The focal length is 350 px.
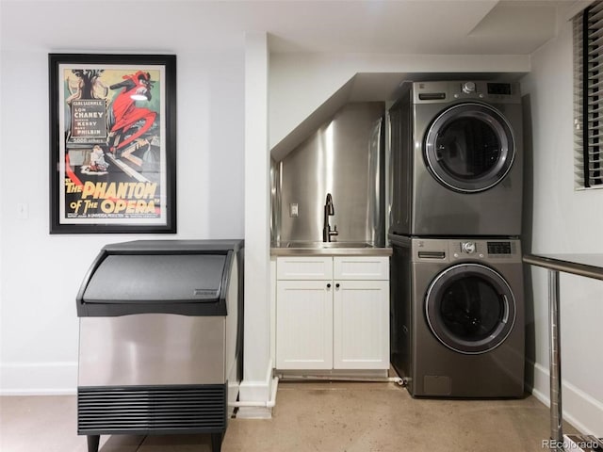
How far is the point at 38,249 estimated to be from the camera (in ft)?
7.99

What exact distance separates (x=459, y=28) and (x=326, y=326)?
80.2 inches

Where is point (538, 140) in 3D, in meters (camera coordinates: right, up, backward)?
(1.57, 0.57, -2.31)

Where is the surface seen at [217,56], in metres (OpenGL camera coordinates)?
(-0.59, 1.20, -2.46)

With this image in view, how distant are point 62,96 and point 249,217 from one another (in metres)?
1.61

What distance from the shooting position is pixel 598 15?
1.88 m

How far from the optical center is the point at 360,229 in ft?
9.86

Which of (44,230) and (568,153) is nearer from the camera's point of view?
(568,153)

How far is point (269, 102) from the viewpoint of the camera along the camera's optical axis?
2320 mm

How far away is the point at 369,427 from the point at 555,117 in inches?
85.3

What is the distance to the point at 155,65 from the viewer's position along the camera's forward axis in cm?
242

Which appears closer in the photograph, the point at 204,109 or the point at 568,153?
the point at 568,153

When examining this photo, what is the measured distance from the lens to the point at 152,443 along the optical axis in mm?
1817

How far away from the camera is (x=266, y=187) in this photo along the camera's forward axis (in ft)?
6.93

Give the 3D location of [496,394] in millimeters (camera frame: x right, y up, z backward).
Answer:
(1236, -1068, -2213)

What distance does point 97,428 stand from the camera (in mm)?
1616

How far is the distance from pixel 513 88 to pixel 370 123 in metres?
1.07

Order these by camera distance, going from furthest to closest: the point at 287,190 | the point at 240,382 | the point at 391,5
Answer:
the point at 287,190 → the point at 240,382 → the point at 391,5

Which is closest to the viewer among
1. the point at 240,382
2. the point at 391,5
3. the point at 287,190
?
the point at 391,5

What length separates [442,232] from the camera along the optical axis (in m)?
2.26

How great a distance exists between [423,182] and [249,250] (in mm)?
1191

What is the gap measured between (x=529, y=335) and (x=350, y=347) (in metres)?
1.23

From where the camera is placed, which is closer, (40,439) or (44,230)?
(40,439)
